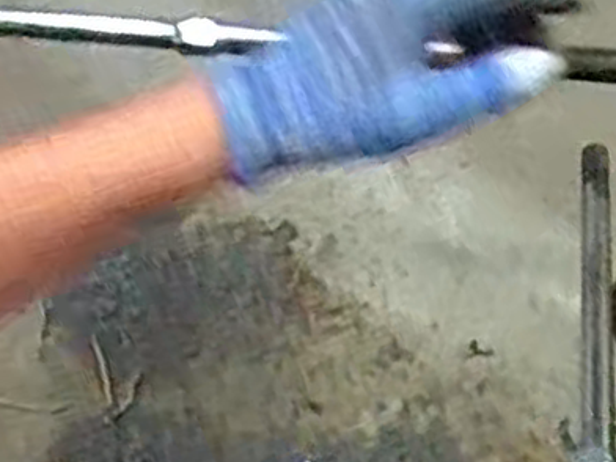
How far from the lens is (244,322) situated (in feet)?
4.889

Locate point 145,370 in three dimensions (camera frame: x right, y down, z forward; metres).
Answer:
(-0.207, 0.180, 1.489)

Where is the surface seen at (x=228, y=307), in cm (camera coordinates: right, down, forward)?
(-10.1, 9.9, 148.7)

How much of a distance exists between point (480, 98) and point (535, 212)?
117.2 cm

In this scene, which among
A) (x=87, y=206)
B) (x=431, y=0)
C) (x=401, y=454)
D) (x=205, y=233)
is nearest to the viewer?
(x=431, y=0)

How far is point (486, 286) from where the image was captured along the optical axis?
1.593 m

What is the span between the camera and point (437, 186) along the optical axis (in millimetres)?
1531

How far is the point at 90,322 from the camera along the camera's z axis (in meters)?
1.493

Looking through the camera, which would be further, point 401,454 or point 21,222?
point 401,454

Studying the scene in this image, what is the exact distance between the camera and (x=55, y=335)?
1499 mm

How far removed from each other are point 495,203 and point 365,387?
31.6 cm

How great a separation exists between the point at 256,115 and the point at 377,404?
111.2cm

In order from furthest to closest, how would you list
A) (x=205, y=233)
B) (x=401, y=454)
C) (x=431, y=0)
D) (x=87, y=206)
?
(x=205, y=233) > (x=401, y=454) > (x=87, y=206) > (x=431, y=0)

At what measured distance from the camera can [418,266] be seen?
158.5cm

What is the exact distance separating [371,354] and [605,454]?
3.281 feet

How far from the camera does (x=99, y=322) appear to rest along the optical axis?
1492mm

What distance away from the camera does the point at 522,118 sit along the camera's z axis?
1.482 meters

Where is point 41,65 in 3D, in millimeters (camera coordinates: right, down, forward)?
(-144, -91, 628)

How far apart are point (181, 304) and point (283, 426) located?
209 millimetres

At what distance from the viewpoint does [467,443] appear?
1445 mm

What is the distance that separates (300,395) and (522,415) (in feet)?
0.964

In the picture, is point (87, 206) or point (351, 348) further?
point (351, 348)
